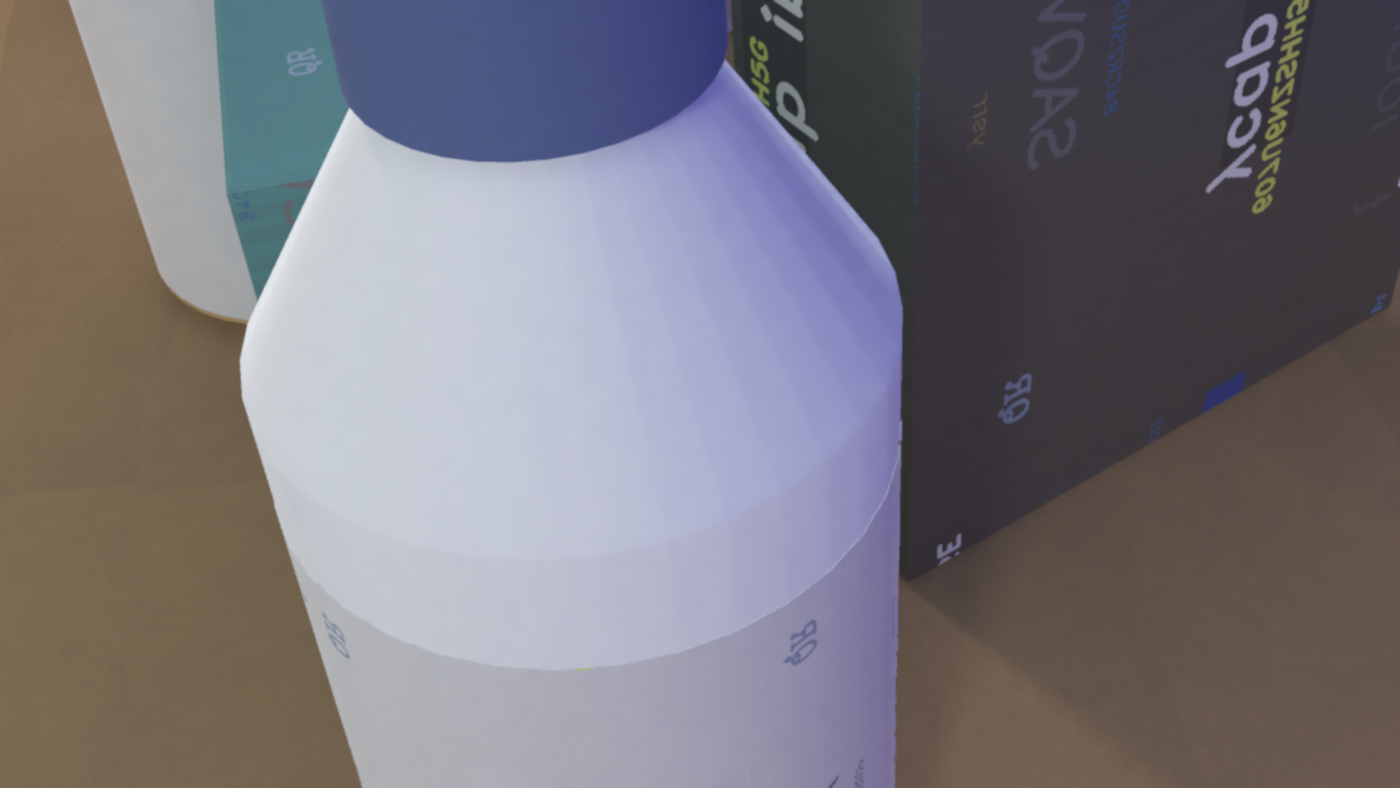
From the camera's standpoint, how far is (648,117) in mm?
130

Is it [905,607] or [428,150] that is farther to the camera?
[905,607]

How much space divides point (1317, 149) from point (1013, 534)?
0.07m

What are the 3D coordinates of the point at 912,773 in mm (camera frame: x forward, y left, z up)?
(229, -27, -48)

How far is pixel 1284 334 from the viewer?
0.899 ft

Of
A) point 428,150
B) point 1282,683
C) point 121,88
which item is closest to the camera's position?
point 428,150

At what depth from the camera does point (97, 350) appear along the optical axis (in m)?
0.30

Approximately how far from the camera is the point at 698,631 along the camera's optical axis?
146 millimetres

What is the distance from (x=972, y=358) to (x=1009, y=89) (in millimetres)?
39

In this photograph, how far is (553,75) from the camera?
0.409ft

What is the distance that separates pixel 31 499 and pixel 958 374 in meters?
0.14

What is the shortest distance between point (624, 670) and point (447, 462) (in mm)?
23

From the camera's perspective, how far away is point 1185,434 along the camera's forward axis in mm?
271

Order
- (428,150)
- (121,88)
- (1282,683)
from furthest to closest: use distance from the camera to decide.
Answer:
1. (121,88)
2. (1282,683)
3. (428,150)

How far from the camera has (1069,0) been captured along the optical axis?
204mm

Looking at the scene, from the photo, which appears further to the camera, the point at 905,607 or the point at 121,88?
the point at 121,88

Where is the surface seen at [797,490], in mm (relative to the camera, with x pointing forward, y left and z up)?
(142, -8, -8)

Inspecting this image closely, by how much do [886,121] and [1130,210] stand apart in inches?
1.73

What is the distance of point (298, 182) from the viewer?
0.19 meters

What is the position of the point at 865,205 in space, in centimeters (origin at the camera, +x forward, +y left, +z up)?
(21.8, -2.0, 2.3)

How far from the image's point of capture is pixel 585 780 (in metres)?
0.15

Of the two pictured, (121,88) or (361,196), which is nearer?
(361,196)

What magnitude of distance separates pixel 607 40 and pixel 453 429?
3.2 cm
